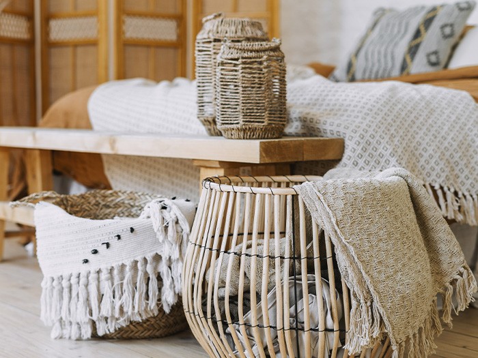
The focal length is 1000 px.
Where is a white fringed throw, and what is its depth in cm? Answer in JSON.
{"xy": [396, 133], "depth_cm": 304.0}
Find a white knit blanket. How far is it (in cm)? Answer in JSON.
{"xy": [109, 266], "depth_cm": 281.4}
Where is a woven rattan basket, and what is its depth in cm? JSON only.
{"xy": [103, 275], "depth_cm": 281.0}
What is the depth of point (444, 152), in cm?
311.9
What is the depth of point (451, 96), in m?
3.290
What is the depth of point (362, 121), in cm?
302.4
